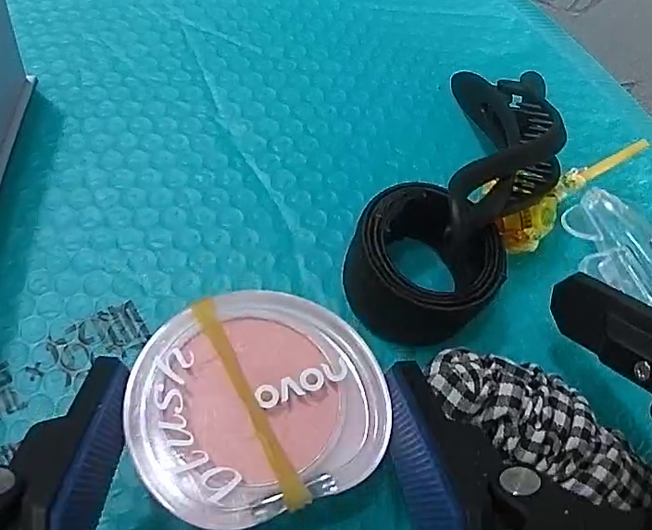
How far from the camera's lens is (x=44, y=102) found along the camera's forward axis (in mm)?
181

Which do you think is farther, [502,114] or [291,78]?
[291,78]

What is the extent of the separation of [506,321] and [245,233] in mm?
86

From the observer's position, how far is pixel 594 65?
23.4 centimetres

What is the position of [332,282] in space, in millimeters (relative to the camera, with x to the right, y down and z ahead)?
(2, 5, 169)

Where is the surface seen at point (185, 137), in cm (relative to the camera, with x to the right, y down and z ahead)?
(-4.7, -4.3, 18.4)

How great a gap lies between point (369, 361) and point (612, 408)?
0.10 metres

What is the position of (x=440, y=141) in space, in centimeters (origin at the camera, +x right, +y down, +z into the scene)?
(4.3, -4.4, 20.2)

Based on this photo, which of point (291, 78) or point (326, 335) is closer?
point (326, 335)

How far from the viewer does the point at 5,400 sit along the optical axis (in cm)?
13.4

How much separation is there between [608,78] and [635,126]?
27 millimetres

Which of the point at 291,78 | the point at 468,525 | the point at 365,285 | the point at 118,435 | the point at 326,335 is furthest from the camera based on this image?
the point at 291,78

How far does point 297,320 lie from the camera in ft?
0.41

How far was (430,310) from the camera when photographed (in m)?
0.14

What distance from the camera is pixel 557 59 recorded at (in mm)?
233

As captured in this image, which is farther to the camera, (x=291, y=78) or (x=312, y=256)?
(x=291, y=78)

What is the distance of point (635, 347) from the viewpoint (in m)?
0.12

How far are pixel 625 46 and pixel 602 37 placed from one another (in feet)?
0.06

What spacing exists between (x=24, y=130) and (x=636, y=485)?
22.2cm

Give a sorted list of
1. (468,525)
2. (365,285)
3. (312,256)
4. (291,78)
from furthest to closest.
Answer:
1. (291,78)
2. (312,256)
3. (365,285)
4. (468,525)

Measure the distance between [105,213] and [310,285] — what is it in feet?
0.22

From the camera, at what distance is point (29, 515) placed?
69mm

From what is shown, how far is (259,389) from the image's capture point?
11.4 centimetres
